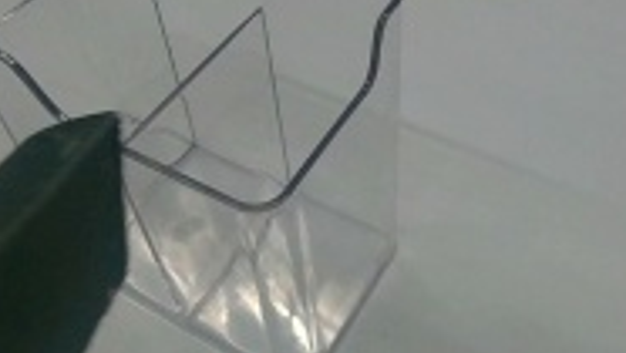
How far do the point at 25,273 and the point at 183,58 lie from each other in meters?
0.164

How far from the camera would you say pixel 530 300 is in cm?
22.3

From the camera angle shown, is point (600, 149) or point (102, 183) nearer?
point (102, 183)

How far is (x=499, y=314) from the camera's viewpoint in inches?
8.69

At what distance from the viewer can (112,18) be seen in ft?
0.670

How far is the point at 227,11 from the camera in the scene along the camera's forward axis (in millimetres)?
202

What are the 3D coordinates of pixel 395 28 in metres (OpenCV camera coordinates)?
(0.019, -0.034, 0.164)

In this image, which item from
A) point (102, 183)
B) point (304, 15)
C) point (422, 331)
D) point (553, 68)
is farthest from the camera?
point (553, 68)

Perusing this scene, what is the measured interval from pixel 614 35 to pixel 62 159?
0.864ft

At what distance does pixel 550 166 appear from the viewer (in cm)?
25.3

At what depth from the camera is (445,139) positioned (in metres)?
0.265

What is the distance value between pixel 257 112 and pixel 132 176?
0.183ft

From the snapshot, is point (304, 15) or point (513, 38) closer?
point (304, 15)

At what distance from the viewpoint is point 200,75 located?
0.178m

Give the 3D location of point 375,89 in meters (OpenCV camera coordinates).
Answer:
(0.014, -0.020, 0.163)

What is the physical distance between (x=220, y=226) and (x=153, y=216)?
2.5cm

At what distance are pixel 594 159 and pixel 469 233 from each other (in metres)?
0.055

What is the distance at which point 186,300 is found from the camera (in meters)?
0.206

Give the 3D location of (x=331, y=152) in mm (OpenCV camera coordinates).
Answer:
(4, -5, 155)

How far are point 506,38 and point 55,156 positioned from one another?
244 mm

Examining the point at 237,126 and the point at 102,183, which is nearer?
the point at 102,183

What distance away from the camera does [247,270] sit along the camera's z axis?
0.541 ft

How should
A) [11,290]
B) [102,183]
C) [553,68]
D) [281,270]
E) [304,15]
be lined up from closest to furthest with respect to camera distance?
[11,290]
[102,183]
[281,270]
[304,15]
[553,68]
